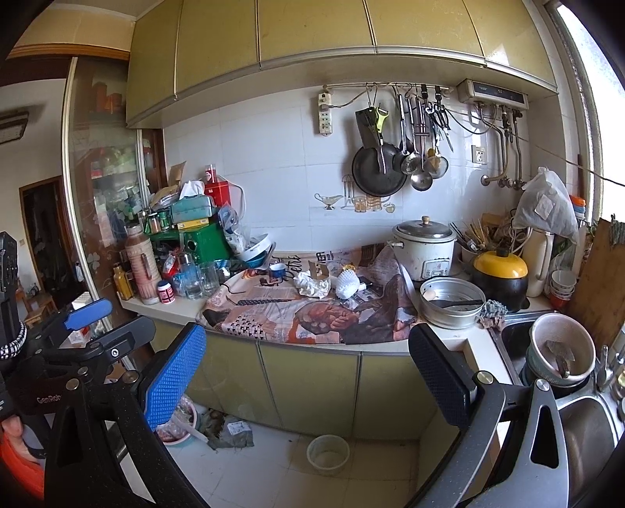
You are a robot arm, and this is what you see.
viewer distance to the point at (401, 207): 101.3 cm
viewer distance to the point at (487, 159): 80.7 cm
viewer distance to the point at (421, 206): 98.8 cm
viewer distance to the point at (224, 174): 115.7 cm
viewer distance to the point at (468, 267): 87.5 cm
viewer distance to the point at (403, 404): 72.2 cm
